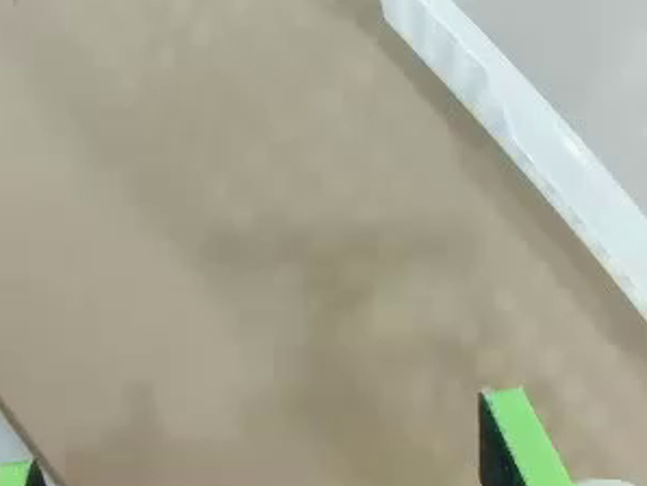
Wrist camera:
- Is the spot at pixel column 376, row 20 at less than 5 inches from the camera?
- No
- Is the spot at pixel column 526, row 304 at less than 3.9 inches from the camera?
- No
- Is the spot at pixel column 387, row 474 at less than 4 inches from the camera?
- No
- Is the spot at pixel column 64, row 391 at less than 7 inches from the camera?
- No
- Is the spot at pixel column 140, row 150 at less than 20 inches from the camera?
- Yes
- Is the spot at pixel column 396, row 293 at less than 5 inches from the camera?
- No
